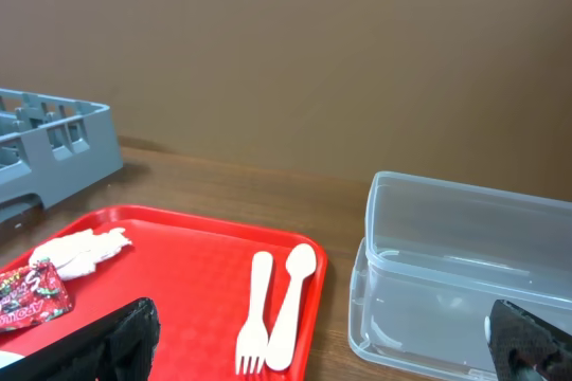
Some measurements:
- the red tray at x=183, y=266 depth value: 372 millimeters
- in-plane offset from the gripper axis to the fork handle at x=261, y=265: Left: 69 millimeters and down: 159 millimeters
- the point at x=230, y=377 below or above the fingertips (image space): Below
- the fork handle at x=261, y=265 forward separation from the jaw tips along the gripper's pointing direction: 233 millimeters
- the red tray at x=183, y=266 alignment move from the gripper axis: Left: 153 millimeters and down: 160 millimeters
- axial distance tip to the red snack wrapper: 151 millimeters
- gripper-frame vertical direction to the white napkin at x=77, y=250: Down
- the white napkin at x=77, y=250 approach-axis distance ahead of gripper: 203 millimeters
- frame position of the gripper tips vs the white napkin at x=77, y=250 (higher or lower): Lower
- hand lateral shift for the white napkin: Left: 240 millimeters
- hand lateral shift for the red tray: Left: 153 millimeters
